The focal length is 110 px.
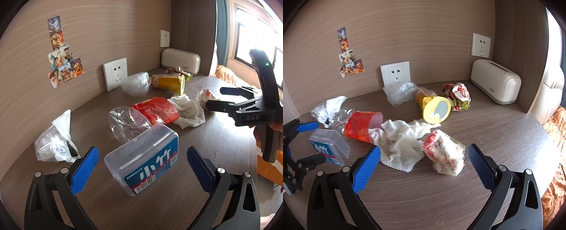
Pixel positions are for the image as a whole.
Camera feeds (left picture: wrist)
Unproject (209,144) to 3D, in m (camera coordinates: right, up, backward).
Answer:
(0.124, -0.047, -0.166)

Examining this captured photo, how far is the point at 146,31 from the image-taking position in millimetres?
302

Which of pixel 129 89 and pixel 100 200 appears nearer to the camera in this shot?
pixel 100 200

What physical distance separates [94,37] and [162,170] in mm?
301

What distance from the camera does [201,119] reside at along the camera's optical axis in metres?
0.201

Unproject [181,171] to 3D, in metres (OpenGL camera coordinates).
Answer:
(0.056, -0.076, -0.136)

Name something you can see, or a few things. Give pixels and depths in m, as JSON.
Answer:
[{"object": "blue label", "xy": [153, 168], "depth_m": 0.105}, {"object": "orange wrapper", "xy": [157, 109], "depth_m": 0.172}, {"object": "white plastic bag", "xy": [56, 141], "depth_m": 0.127}]

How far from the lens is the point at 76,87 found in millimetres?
221

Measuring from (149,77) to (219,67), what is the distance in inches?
71.62

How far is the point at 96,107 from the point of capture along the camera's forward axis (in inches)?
9.72

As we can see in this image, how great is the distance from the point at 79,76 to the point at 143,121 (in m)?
0.194

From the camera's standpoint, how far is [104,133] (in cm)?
19.1

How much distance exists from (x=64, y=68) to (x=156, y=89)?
0.251 m

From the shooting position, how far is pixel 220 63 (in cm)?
160.7

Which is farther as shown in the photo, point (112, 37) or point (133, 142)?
point (112, 37)

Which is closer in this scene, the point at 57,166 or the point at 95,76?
the point at 57,166

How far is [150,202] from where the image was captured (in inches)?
4.18

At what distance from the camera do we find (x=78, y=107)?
0.820 ft
